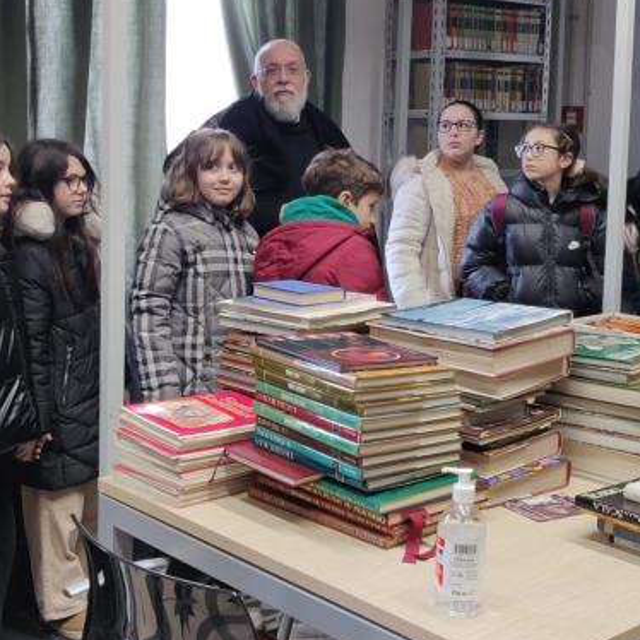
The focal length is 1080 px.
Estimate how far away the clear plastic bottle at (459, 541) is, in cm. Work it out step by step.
Opposite edges: (459, 467), (459, 615)
Real size ≈ 19.5 cm
Apparent size = 615 − 467 = 148 px
Depth = focal length × real size ÷ apparent size = 1080 × 19.5 ÷ 148 = 142.3 cm
